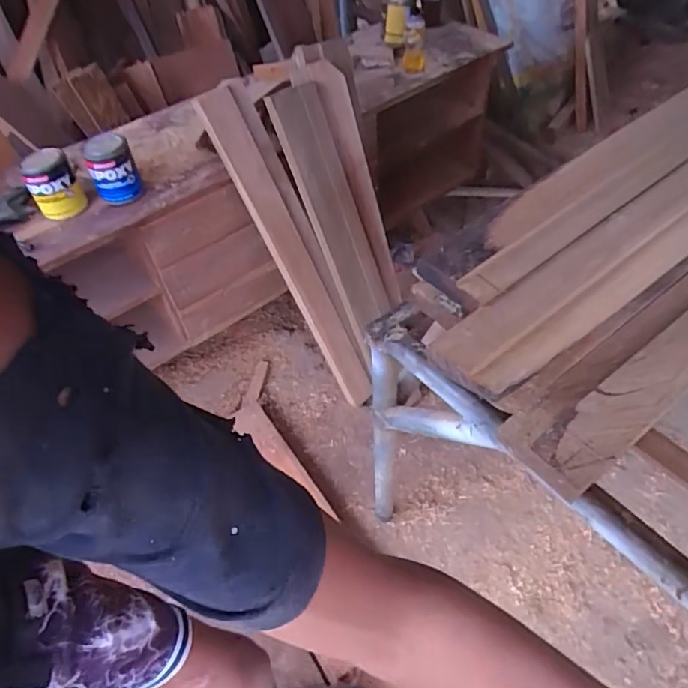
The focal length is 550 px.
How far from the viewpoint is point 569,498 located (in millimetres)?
687

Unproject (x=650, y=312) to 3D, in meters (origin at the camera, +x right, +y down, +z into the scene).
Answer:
(0.466, -0.047, 0.833)

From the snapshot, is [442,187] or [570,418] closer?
[570,418]

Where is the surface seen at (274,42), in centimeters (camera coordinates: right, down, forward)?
(-30.1, -130.9, 237.3)

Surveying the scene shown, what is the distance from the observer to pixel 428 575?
335mm

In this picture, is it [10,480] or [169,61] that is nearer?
[10,480]

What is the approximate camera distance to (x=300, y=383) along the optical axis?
1.725 metres

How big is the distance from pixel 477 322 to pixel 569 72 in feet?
6.362

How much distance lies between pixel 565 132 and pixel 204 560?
259.6 centimetres

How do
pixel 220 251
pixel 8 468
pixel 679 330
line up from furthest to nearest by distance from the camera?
pixel 220 251, pixel 679 330, pixel 8 468

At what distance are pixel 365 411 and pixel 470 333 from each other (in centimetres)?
91.8

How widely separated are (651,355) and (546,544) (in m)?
0.800

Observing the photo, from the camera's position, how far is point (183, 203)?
50.61 inches

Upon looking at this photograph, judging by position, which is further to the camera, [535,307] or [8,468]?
[535,307]

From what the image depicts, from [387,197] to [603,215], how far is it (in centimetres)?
90.9

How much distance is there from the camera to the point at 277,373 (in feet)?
5.727

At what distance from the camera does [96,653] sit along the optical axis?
60.6 centimetres

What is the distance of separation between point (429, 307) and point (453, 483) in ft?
2.633

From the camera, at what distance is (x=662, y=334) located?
2.569 ft

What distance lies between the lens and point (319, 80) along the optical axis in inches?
46.73

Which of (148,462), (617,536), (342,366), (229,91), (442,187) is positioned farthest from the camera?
(442,187)

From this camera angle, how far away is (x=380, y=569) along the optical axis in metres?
0.309

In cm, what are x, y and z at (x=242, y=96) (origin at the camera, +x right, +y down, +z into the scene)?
(-23.9, -58.2, 128.5)
